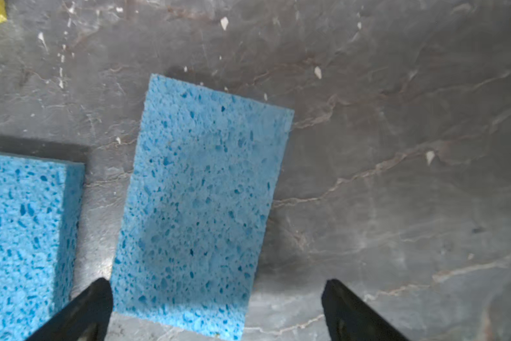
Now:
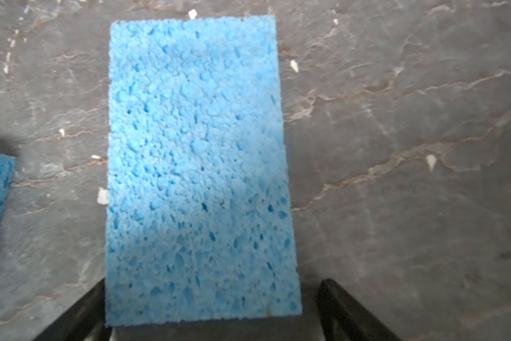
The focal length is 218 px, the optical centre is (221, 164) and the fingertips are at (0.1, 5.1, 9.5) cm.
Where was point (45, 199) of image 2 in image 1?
[113, 196]
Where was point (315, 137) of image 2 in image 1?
[333, 139]
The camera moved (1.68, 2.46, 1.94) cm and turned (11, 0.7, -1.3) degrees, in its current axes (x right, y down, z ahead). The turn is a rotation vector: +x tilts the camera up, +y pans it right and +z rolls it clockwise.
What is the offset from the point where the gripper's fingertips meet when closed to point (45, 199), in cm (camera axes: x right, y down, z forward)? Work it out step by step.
Same point in image 1: (113, 196)
Lens distortion: small
With the camera's turn undone = (113, 196) rotated by (-11, -0.7, 1.3) degrees = (103, 238)
Shift in x = 103 - 45 = 58 px
Pixels from centre = 103 - 221 = -118 px
Depth = (focal length * move right - pixels from centre * move ahead) / shift = (218 * 1.68 - (-118) * 1.94) / 58 = (366.24 - (-228.92)) / 58 = 595.16 / 58 = 10.3 cm
Right of the camera = (x - centre x) * depth / focal length = (45 - 221) * 10.3 / 218 = -8.3 cm
Down from the camera = (y - centre y) * depth / focal length = (199 - 164) * 10.3 / 218 = 1.7 cm
From the fingertips = (right, down, depth) - fingertips = (-8.3, 1.7, 10.3) - (0.1, 5.1, 9.5) = (-8.4, -3.4, 0.8) cm
Is that point where the fingertips would close? no
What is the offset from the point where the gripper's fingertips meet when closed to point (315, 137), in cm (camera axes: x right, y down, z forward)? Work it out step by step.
Same point in image 1: (333, 139)
Lens distortion: small
With the camera's turn undone = (333, 139) rotated by (-11, -0.7, 1.3) degrees = (329, 184)
Shift in y = 184 - 137 = 47 px
Pixels from centre = 184 - 164 = 20 px
Depth = (focal length * move down - pixels from centre * move ahead) / shift = (218 * 2.46 - 20 * 1.94) / 47 = (536.28 - 38.8) / 47 = 497.48 / 47 = 10.6 cm
Right of the camera = (x - centre x) * depth / focal length = (315 - 221) * 10.6 / 218 = 4.6 cm
Down from the camera = (y - centre y) * depth / focal length = (137 - 164) * 10.6 / 218 = -1.3 cm
From the fingertips = (right, down, depth) - fingertips = (4.6, -1.3, 10.6) - (0.1, 5.1, 9.5) = (4.5, -6.4, 1.1) cm
Is that point where the fingertips would close? no
